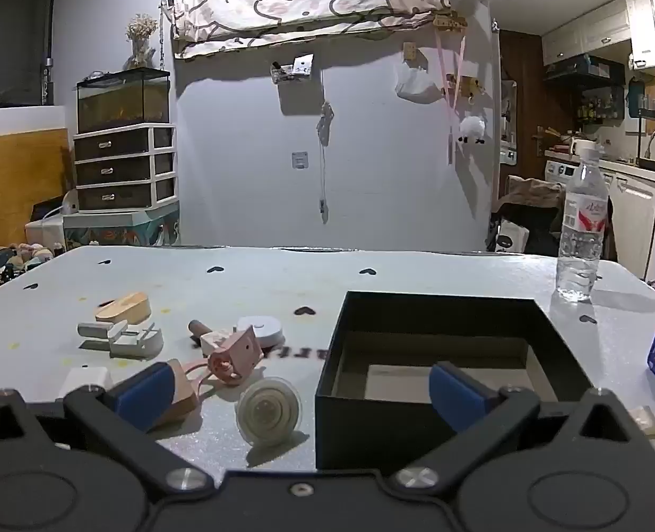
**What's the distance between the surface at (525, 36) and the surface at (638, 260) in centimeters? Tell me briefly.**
Straight line: 221 cm.

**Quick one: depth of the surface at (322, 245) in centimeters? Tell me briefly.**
Somewhere near 136 cm.

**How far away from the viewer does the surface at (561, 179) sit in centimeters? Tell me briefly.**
Depth: 252 cm.

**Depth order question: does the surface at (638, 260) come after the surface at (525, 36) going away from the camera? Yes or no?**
No.

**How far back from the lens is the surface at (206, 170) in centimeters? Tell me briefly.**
The depth is 134 cm.

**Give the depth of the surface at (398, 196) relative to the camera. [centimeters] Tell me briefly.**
Depth: 128 cm.

